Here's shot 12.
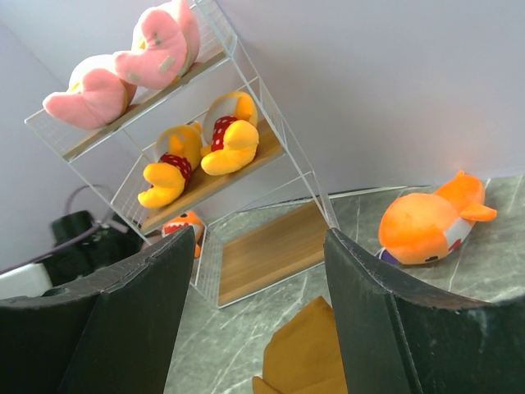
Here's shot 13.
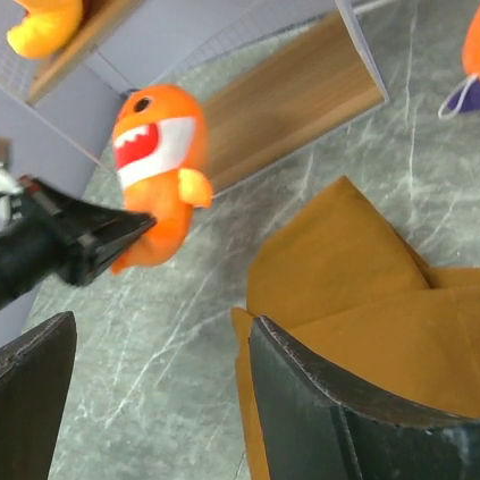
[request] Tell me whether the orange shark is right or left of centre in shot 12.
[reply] right
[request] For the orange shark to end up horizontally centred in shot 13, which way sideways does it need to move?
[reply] right
